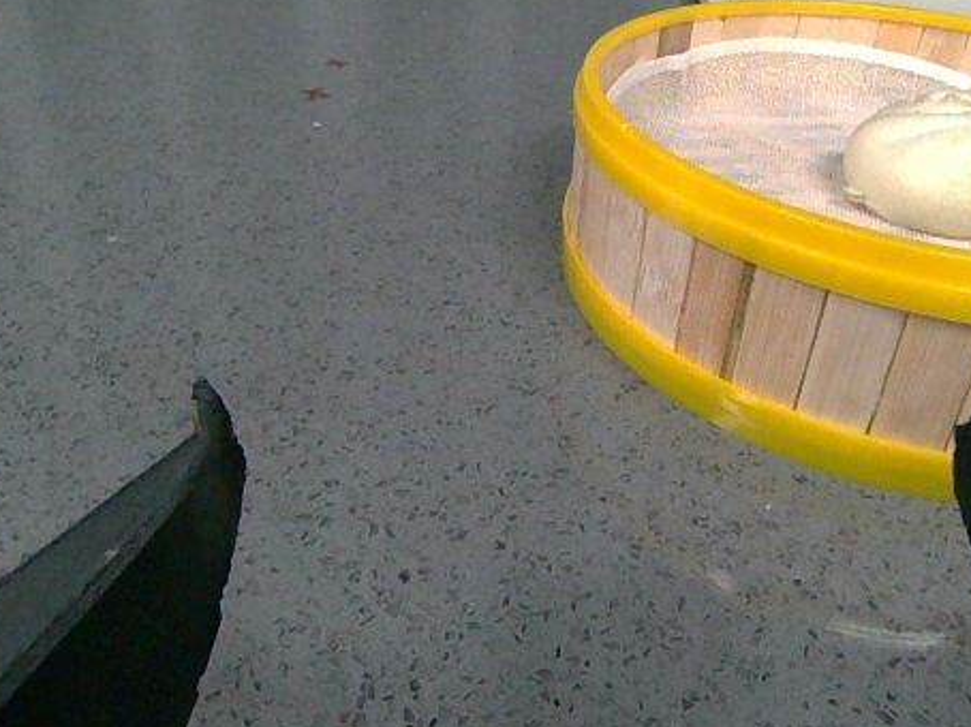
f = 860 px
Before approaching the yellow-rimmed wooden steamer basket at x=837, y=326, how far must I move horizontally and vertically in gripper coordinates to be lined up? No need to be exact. Right: 66 mm / down: 40 mm
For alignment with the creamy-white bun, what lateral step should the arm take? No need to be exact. Right: 120 mm
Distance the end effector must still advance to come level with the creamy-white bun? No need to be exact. 160 mm
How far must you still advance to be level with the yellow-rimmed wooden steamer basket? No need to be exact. 87 mm
